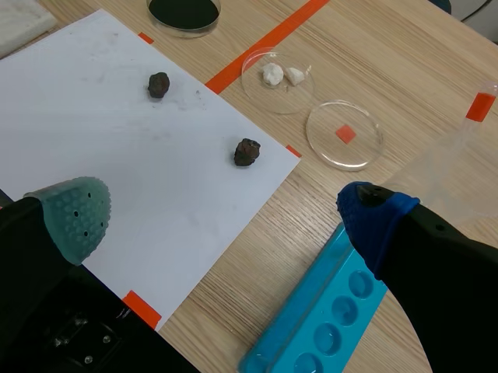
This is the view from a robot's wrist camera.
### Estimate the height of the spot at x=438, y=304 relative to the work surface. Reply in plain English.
It's 0.206 m up.

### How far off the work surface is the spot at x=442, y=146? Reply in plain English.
Its height is 0.089 m.

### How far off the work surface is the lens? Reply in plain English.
The camera is at 0.277 m.

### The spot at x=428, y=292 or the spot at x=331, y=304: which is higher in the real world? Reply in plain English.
The spot at x=428, y=292 is higher.

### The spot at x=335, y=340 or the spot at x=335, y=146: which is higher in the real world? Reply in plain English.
The spot at x=335, y=340 is higher.

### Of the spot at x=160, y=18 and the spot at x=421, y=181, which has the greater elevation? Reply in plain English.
The spot at x=421, y=181 is higher.

